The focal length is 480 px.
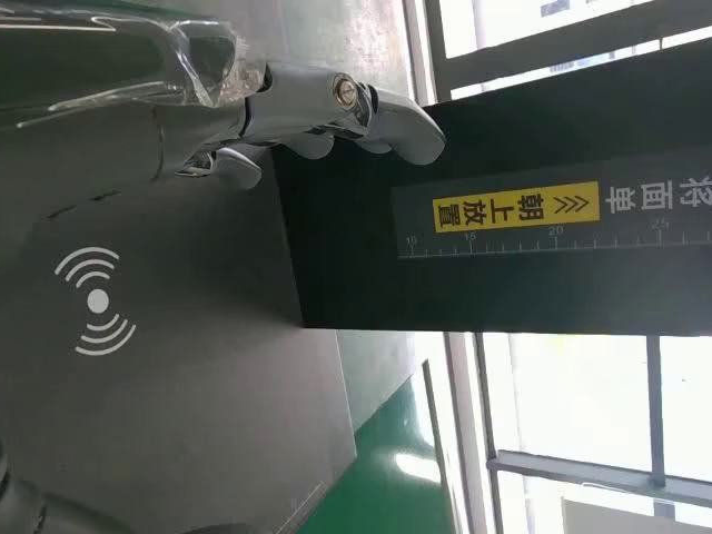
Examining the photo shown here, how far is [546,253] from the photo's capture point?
0.845 ft

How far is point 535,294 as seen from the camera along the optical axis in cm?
26.7

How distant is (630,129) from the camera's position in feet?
0.739

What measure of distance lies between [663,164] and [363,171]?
152 millimetres

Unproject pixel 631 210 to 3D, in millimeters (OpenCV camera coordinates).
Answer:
(129, -26, 234)

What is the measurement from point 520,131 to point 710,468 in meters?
2.986

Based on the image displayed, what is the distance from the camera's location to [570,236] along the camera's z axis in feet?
0.821

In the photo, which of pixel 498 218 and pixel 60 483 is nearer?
pixel 60 483

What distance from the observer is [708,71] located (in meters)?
0.208

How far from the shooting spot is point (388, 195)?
0.293 m

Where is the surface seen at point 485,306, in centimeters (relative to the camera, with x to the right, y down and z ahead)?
(7.4, 2.3, 28.3)

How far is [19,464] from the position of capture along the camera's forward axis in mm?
168

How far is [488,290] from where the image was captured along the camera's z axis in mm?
279

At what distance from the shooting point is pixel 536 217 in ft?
0.837

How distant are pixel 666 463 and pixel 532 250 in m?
2.926

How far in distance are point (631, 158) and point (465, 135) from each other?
0.255ft

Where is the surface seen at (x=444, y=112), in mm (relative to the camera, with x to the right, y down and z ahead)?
(47, -84, 264)

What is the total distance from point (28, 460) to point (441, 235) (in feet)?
0.740

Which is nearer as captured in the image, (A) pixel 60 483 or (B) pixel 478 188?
(A) pixel 60 483

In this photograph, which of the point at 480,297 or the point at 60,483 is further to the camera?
the point at 480,297
